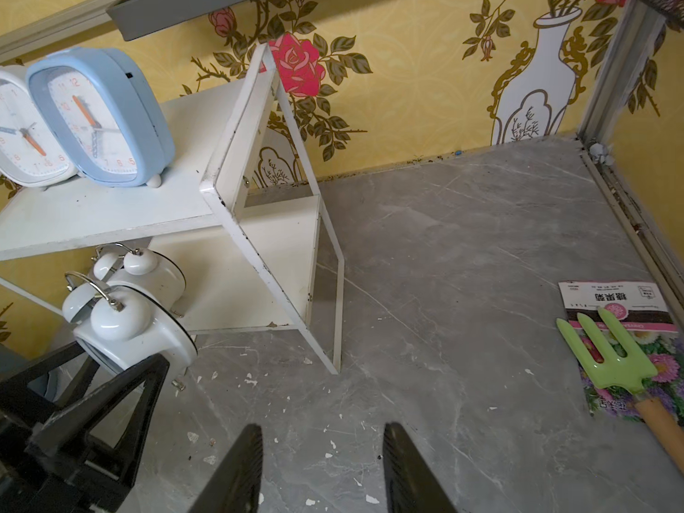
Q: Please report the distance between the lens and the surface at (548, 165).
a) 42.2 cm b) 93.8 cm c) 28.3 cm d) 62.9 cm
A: d) 62.9 cm
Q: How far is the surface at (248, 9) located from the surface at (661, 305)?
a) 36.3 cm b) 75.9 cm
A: b) 75.9 cm
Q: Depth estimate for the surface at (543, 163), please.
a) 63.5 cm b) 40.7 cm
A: a) 63.5 cm
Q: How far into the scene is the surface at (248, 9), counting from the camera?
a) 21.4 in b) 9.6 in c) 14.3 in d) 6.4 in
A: a) 21.4 in
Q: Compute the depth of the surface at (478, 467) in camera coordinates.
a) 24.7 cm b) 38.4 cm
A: b) 38.4 cm
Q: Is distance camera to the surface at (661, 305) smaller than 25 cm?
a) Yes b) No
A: b) No
